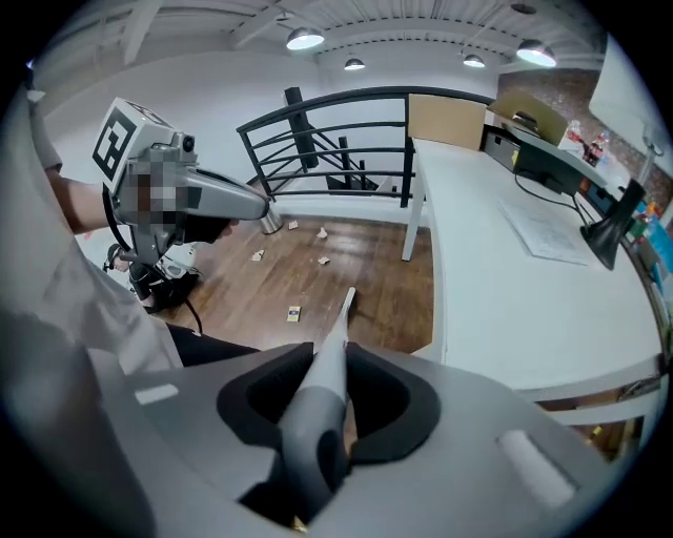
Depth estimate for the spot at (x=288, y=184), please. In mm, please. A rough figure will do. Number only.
1968
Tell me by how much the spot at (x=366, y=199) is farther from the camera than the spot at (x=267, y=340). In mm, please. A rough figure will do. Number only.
544
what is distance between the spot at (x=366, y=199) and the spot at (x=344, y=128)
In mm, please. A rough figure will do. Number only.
641
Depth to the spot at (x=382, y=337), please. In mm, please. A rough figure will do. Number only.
766
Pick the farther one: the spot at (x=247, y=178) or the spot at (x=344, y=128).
spot at (x=247, y=178)
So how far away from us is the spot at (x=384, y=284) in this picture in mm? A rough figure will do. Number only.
959
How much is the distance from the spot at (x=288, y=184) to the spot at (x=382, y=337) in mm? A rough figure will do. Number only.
2078
